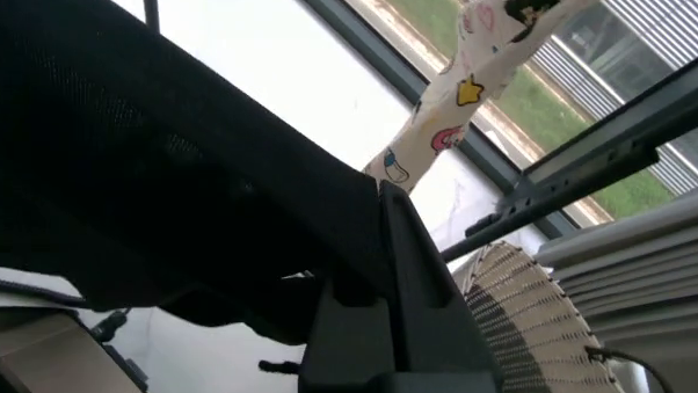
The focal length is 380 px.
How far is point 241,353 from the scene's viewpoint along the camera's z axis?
770mm

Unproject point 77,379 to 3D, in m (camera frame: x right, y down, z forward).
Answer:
(-0.360, 0.242, 0.482)

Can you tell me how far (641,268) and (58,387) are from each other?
1.227 meters

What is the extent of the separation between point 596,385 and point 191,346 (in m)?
0.746

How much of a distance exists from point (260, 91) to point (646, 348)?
4.321 ft

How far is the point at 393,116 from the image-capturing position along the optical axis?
1177mm

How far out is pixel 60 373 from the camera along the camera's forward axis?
47.8 centimetres

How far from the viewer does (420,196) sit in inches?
43.86

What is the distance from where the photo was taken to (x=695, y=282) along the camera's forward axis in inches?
35.28

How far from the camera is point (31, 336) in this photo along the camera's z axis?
485 mm

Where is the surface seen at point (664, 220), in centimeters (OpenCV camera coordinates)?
(75.2, 5.8, 88.8)

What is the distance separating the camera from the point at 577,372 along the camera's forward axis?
661 millimetres

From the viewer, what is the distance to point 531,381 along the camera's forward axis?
74.0cm

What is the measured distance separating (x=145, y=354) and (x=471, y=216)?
0.910m

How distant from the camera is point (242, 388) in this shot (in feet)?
2.438

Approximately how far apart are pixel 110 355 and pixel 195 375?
0.241 m

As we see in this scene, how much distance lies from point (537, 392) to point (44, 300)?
37.49 inches

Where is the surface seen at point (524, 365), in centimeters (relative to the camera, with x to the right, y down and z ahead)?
(35.3, 34.0, 74.7)
